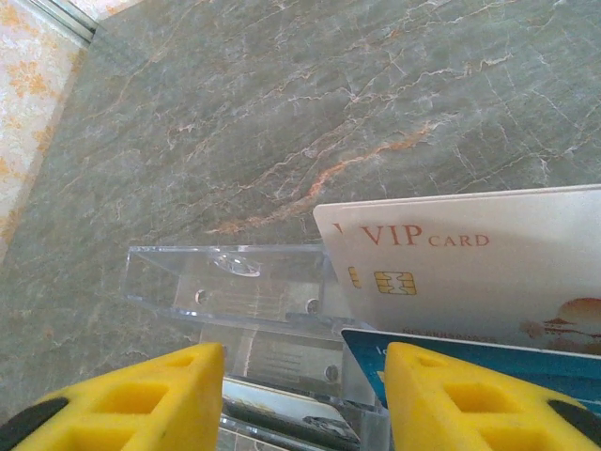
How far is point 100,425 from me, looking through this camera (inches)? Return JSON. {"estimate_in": 2.3}
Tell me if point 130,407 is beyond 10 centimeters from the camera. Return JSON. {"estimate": false}
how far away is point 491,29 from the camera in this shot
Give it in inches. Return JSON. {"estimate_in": 8.5}
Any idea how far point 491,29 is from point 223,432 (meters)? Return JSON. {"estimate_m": 0.289}
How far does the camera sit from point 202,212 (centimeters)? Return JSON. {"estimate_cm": 29.5}
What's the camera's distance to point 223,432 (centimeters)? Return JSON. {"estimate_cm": 21.9}
